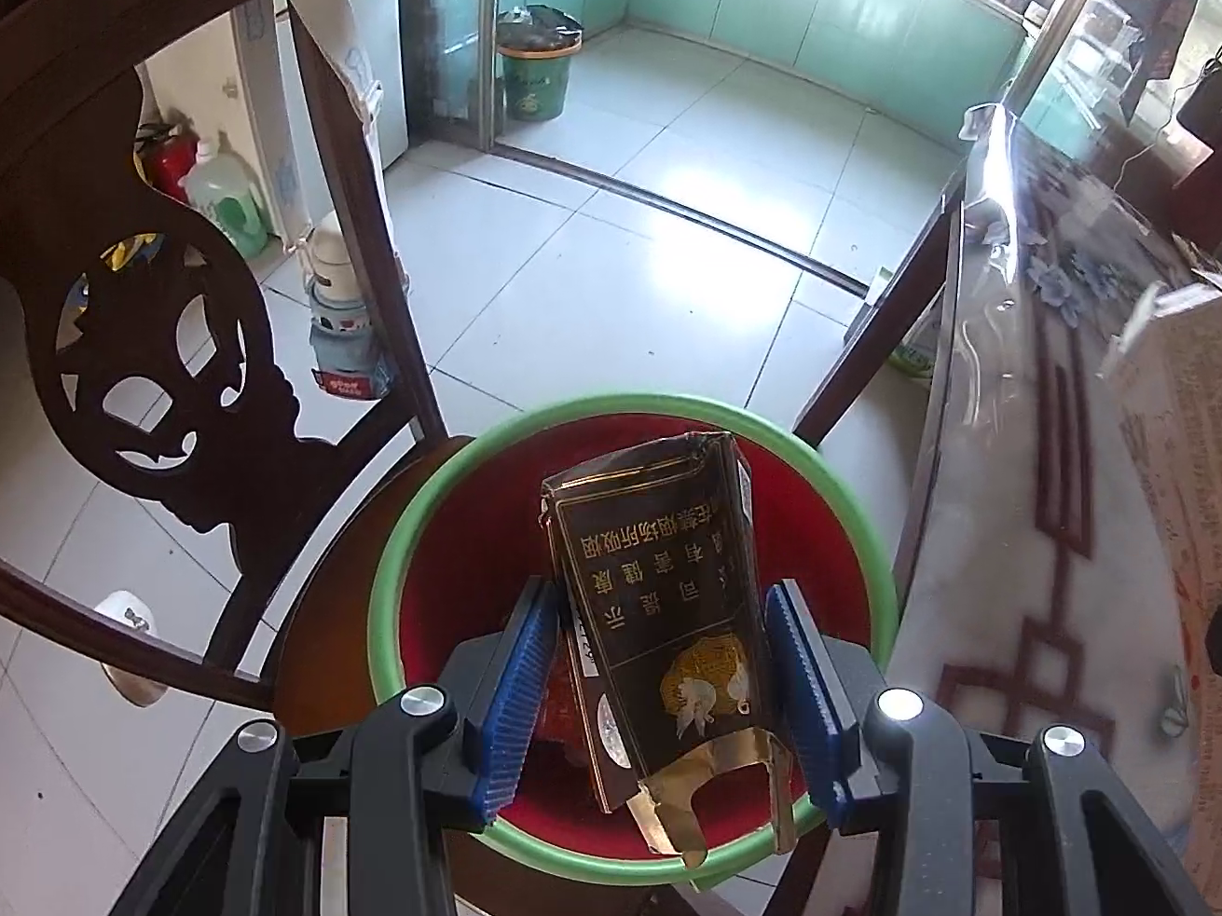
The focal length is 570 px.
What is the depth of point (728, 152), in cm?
165.4
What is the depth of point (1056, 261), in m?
0.35
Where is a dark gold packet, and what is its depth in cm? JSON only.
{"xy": [649, 526], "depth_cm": 11.2}
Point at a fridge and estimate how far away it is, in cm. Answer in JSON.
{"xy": [254, 101], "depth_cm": 25.6}
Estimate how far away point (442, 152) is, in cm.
144.5
